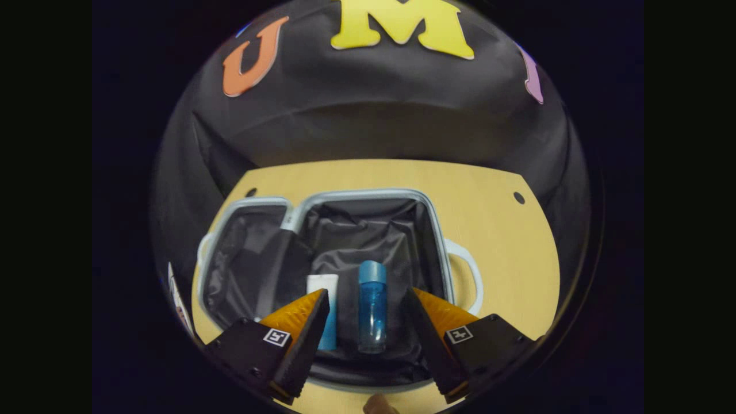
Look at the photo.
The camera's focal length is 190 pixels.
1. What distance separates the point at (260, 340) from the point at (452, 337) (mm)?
92mm.
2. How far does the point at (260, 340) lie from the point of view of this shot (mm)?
64mm.
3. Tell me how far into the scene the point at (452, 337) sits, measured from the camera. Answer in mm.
68mm.
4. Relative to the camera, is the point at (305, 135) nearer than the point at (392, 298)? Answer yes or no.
No.
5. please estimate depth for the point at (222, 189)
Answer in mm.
511mm.
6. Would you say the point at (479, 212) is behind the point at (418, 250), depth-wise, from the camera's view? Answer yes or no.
Yes.
